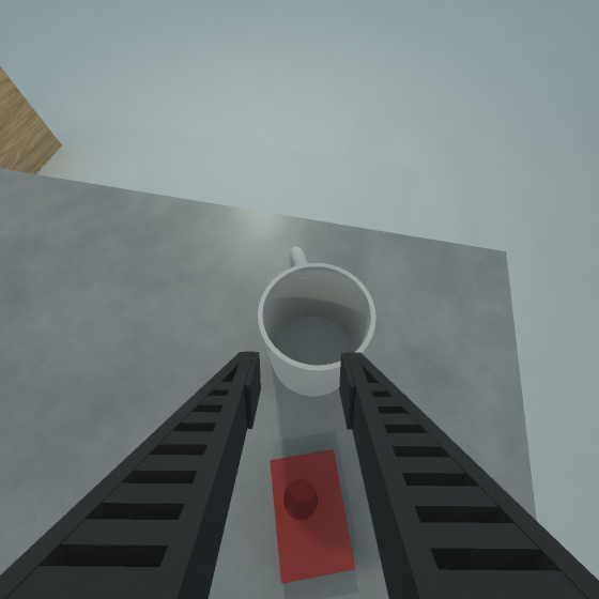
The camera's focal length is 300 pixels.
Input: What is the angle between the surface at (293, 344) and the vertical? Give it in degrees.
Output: 90°.
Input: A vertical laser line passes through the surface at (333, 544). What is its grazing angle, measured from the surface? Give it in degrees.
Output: 90°.
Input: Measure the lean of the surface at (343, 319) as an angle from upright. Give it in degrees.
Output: 0°.
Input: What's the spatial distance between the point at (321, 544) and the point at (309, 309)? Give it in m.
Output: 0.166 m.
